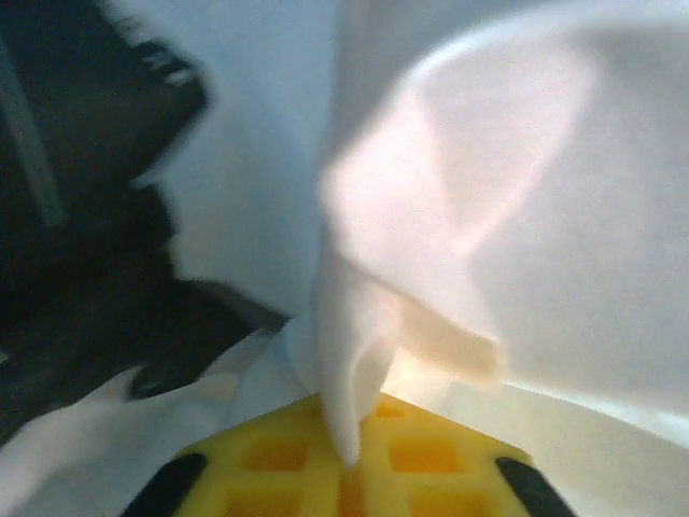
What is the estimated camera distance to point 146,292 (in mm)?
95

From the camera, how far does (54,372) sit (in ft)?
0.283

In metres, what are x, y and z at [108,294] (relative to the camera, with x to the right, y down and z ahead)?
(-0.048, 0.008, 0.085)

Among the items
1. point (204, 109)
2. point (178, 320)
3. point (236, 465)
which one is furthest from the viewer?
point (178, 320)

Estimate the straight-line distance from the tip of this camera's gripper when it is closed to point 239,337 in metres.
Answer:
0.046

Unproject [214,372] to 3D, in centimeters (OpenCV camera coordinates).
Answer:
(-3.9, 3.4, 12.5)

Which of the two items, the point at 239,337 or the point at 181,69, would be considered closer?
the point at 181,69

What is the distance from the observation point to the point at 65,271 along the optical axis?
73mm

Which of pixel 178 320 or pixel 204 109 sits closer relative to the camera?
pixel 204 109

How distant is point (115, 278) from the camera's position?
0.276 ft

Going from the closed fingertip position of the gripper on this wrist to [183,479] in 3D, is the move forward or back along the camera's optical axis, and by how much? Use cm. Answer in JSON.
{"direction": "back", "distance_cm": 3.6}

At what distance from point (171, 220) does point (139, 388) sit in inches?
2.19

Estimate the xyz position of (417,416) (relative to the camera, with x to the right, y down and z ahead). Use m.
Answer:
(0.013, 0.029, 0.076)

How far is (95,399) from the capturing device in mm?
108

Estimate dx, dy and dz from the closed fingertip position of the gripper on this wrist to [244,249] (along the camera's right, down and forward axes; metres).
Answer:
(-0.026, -0.036, 0.013)

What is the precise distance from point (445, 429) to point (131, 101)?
3.11 inches

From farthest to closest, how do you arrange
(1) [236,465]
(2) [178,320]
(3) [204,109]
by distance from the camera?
(2) [178,320]
(3) [204,109]
(1) [236,465]

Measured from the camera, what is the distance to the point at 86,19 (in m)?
0.069

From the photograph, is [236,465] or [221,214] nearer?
[236,465]

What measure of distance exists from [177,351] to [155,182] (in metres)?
0.054

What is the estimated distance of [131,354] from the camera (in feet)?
0.346

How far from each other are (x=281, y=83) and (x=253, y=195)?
32mm

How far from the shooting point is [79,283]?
7.7 cm

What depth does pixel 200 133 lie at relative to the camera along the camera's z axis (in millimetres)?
84

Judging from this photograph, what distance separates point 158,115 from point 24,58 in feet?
0.067
